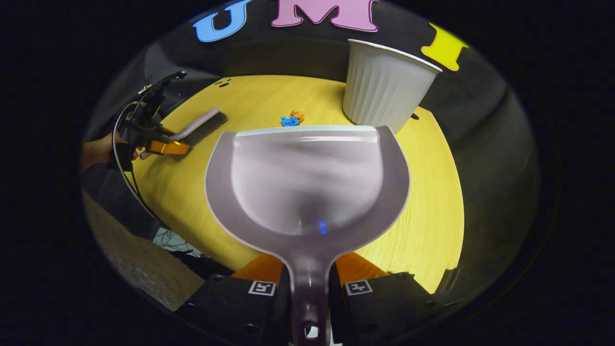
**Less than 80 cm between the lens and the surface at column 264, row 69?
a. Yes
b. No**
a

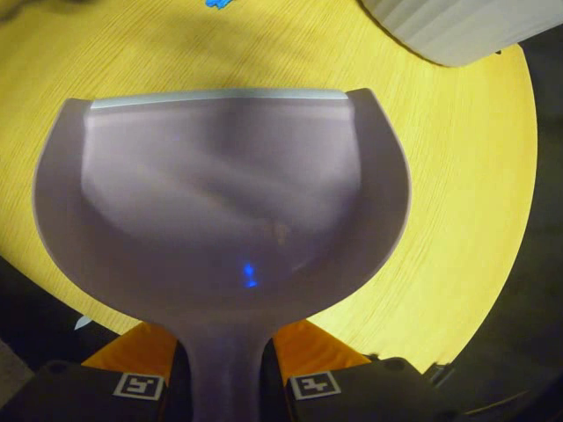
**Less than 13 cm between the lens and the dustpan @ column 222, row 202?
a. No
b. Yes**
a

